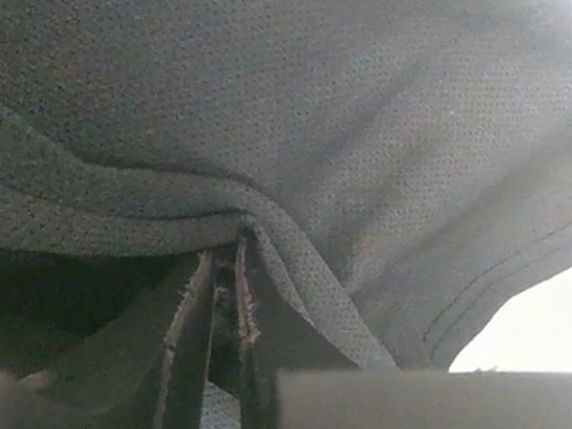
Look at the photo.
* **farther target (the spot at (x=71, y=128), the spot at (x=457, y=232)):** The spot at (x=457, y=232)
* **the spot at (x=519, y=270) range from camera:** 0.205 metres
* **the spot at (x=234, y=187) to the spot at (x=457, y=232) straight line:** 0.082 metres
* **the spot at (x=234, y=187) range from camera:** 0.135 metres
* **direct distance the spot at (x=519, y=270)–the spot at (x=71, y=128):** 0.143 metres
* **direct distance the spot at (x=476, y=179)–the spot at (x=235, y=23):** 0.088 metres
* **the spot at (x=379, y=348) z distance from camera:** 0.187 metres
